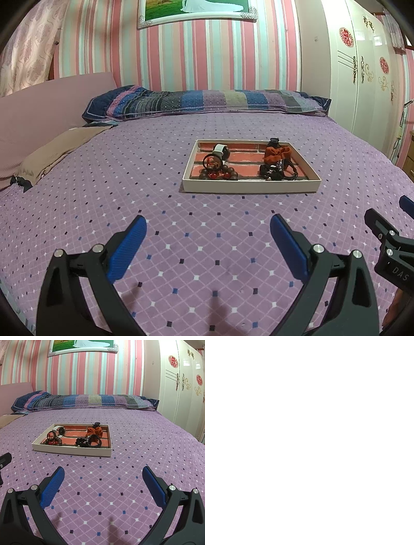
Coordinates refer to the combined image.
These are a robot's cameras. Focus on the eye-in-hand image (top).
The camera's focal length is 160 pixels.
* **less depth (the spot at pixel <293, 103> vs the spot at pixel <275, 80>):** the spot at pixel <293, 103>
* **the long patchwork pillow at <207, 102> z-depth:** 109.6 centimeters
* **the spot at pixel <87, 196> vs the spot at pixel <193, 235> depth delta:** 8.2 centimeters
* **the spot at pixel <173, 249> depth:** 22.8 centimeters
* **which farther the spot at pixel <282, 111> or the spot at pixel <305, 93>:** the spot at pixel <305, 93>
